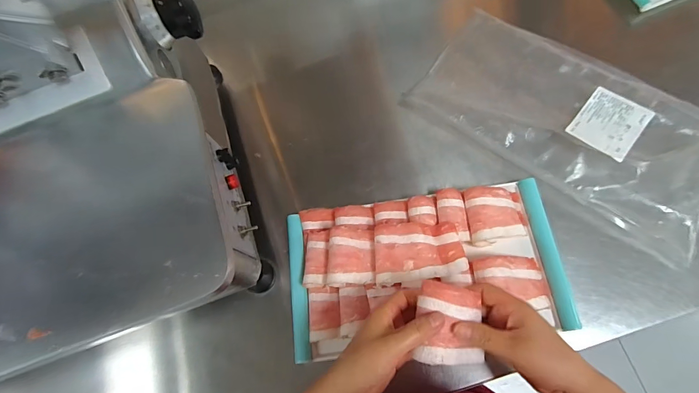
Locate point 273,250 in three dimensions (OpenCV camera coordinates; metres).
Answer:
(-0.121, 0.086, 0.578)

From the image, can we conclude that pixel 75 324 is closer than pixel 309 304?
Yes

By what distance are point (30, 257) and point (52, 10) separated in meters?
0.24

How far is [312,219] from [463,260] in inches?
8.35

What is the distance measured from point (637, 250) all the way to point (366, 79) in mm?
878

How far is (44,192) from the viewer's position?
1.281 feet

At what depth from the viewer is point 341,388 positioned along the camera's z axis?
320 mm

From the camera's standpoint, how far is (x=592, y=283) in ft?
1.54

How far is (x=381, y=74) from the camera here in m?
1.16

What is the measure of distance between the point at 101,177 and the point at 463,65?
0.54 meters

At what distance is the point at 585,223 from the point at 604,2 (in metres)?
0.38

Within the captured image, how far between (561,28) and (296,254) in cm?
64.8

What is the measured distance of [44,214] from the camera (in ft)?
1.26

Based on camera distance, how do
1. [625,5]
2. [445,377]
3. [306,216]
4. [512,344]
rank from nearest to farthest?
[512,344]
[445,377]
[306,216]
[625,5]

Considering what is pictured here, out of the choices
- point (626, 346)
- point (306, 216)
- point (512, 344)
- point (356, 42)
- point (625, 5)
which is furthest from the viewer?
point (626, 346)

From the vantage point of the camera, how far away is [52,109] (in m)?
0.37

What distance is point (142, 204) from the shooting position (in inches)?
17.92

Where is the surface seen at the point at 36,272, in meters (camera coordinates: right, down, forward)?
(-0.316, 0.077, 0.365)

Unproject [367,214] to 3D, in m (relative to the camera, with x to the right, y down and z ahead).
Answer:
(0.025, 0.025, 0.509)

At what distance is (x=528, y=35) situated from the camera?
0.57 m

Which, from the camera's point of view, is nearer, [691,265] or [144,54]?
[144,54]

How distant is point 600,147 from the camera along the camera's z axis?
48.2 centimetres

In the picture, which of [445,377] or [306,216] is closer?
[445,377]
